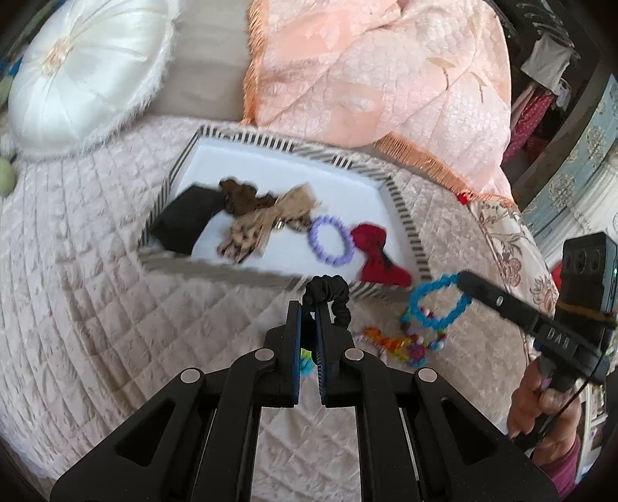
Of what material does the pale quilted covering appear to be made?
Padded fabric

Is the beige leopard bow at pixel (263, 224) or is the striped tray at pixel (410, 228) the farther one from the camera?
striped tray

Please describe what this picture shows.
Two black grippers, one of them held by a person's hand, are handling hair accessories and beaded jewellery around a striped-edged tray on a quilted cover.

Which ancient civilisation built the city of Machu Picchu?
The Inca civilisation

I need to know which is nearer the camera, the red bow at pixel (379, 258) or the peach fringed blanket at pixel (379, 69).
red bow

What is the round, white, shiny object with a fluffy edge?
It is a decorative cushion.

